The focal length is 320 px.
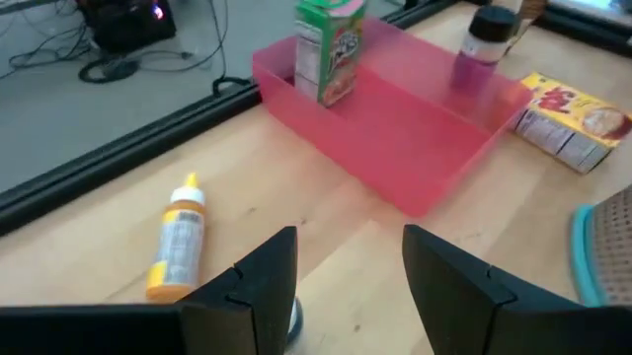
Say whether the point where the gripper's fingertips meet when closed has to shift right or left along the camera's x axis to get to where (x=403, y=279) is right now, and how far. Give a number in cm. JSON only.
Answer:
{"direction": "right", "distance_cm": 5.9}

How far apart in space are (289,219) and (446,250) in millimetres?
222

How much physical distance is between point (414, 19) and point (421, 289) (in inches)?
22.57

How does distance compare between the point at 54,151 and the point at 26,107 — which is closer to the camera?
the point at 54,151

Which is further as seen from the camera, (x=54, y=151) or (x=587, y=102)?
(x=54, y=151)

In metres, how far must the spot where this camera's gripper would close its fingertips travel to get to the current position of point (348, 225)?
0.19

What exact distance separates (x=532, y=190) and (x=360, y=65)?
27.4 centimetres

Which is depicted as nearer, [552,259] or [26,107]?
[552,259]

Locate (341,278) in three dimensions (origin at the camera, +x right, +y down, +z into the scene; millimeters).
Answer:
(18, 80, 261)

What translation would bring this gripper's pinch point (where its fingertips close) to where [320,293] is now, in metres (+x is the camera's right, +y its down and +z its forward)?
(-0.009, 0.070, 0.143)

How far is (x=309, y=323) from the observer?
0.24m

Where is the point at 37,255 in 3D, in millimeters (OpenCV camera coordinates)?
(-236, 63, 265)

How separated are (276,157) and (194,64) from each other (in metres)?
1.95

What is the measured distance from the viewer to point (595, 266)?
25.5 centimetres

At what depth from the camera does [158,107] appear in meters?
1.73

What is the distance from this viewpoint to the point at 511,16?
1.091 ft

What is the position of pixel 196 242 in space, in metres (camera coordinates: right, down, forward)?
(-0.096, 0.048, 0.248)

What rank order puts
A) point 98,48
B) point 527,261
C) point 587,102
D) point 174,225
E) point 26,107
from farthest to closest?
point 98,48
point 26,107
point 587,102
point 527,261
point 174,225

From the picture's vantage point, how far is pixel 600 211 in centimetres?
27.6

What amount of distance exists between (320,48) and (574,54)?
1.496 ft

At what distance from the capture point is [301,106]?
32.0 cm

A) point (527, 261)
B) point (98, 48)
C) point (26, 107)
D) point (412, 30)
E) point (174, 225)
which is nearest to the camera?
point (174, 225)

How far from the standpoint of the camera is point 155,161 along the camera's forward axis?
0.34 meters

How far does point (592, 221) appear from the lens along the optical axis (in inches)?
10.98

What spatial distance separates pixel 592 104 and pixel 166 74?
207.6 cm

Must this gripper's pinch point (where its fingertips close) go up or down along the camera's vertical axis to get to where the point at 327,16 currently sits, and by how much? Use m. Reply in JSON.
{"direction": "up", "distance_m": 0.175}

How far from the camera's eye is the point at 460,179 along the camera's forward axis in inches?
12.49
